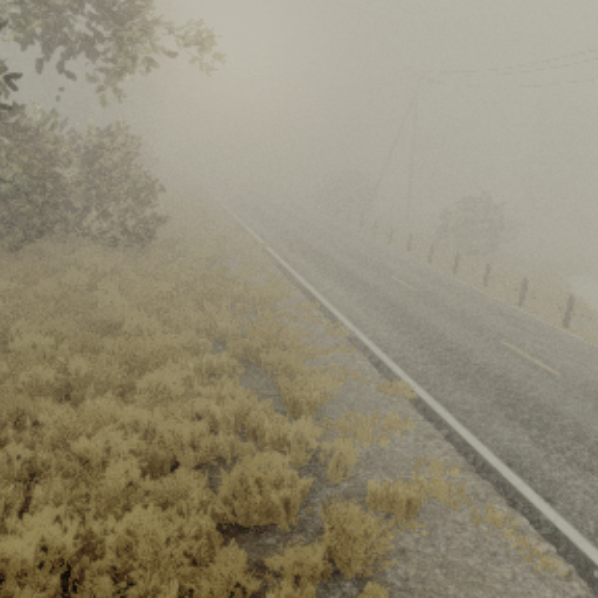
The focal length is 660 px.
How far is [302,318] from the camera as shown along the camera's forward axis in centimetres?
1525

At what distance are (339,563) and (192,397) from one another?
426cm

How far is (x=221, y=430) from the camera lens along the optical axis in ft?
27.2

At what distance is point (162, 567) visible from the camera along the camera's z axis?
5867 millimetres

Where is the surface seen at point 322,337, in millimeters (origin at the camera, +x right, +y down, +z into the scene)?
(550, 753, 14250)

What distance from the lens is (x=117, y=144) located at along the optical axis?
18.4 meters

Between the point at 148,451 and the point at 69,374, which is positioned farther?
the point at 69,374

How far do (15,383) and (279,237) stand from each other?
20.0 m

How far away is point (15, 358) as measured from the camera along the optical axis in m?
9.69

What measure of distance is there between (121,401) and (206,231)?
19.0 m

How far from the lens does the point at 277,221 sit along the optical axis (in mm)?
34174

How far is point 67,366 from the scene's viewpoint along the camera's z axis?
9.57m

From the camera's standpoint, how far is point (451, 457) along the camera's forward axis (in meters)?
9.17

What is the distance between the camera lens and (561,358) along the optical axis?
14.9 m

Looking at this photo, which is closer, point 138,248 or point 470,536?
point 470,536

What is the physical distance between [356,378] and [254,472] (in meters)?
5.15

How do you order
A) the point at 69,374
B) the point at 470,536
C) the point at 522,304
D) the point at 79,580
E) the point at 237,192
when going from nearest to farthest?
1. the point at 79,580
2. the point at 470,536
3. the point at 69,374
4. the point at 522,304
5. the point at 237,192

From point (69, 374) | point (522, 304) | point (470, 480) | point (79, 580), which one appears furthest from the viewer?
point (522, 304)

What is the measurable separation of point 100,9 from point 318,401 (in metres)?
8.74

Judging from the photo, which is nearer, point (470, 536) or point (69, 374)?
point (470, 536)

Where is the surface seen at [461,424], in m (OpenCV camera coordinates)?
(2.47, 1.84, 10.05)

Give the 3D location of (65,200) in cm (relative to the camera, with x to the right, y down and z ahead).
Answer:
(-619, -272, 1803)
